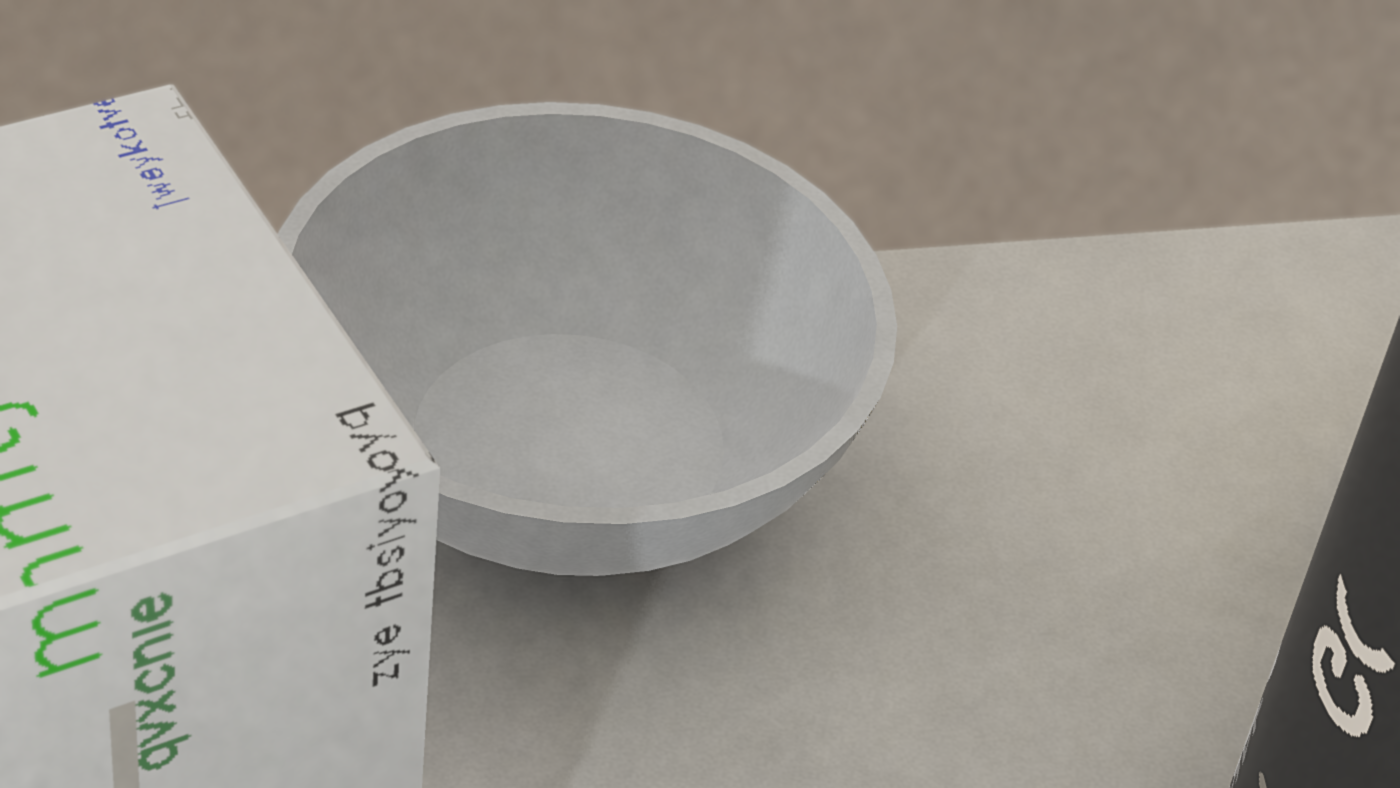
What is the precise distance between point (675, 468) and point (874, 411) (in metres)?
0.038

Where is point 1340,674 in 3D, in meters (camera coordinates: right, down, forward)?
(0.071, 0.031, 0.316)

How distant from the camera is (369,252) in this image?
0.434 m

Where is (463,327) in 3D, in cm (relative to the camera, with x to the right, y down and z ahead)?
(-3.7, -1.0, 44.4)

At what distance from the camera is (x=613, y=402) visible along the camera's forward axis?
1.439 feet

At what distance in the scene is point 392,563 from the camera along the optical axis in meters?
0.269

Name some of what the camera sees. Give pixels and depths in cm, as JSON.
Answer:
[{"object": "bowl", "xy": [601, 326], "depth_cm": 44.9}]

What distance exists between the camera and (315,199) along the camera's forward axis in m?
0.422

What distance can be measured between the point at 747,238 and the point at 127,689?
199mm

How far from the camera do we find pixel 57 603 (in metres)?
0.249

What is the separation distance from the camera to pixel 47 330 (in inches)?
10.64

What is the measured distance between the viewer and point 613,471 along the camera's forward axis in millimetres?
428

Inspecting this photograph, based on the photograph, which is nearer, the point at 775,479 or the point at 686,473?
the point at 775,479

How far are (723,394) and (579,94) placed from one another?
15.72 inches

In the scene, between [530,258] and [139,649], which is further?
[530,258]

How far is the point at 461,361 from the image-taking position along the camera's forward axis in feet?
1.450

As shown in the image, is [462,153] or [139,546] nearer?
[139,546]

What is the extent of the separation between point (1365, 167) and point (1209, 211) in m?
0.053
